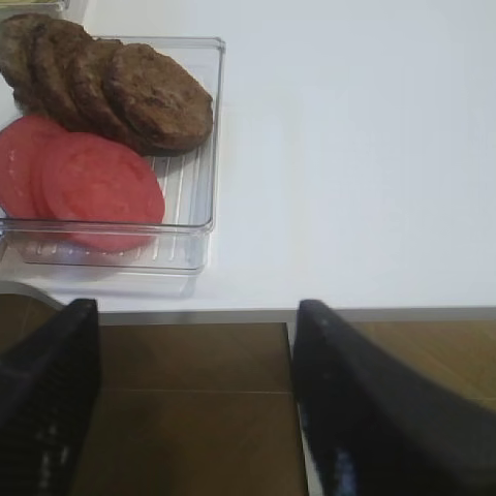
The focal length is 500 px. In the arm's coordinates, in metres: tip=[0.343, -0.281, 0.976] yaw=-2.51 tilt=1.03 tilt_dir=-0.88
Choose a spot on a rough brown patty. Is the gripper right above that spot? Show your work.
Rough brown patty: pixel (153, 93)
Spot straight below the gripper: (223, 478)
Gap right in the image ≈ -0.044 m
Gap up in the image ≈ 0.250 m
Image right, in the arm's axes = (cos(yaw), sin(yaw)) = (cos(-2.51), sin(-2.51)) = (-0.807, -0.590)
Image up, in the arm's axes = (-sin(yaw), cos(yaw)) = (0.590, -0.807)
Move = gap right × image right + gap up × image up = -0.044 × (-0.807, -0.590) + 0.250 × (0.590, -0.807) = (0.183, -0.176) m
Target = tip + move = (0.343, -0.281) + (0.183, -0.176) = (0.526, -0.457) m
Length of the move = √(0.183² + (-0.176)²) = 0.254 m
Lined up (within 0.02 m)? 0.254 ≥ 0.02, so no
